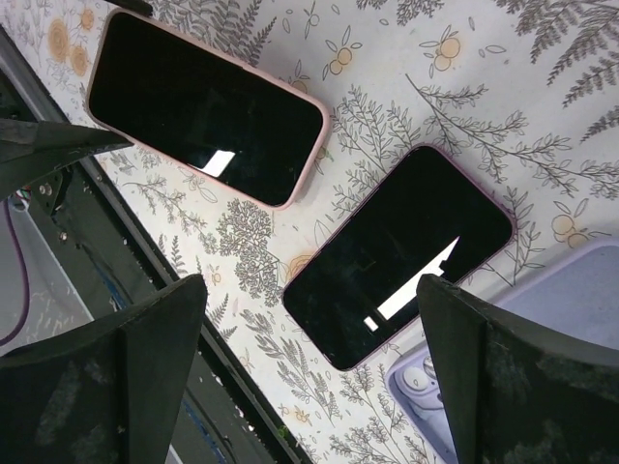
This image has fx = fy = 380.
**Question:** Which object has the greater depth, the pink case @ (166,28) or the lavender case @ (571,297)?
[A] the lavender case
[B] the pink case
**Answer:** B

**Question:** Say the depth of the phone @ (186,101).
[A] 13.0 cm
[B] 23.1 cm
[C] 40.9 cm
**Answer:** B

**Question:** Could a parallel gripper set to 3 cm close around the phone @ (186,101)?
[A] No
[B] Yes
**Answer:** A

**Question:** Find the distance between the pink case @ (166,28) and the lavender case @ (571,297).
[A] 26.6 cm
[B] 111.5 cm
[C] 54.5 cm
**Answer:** A

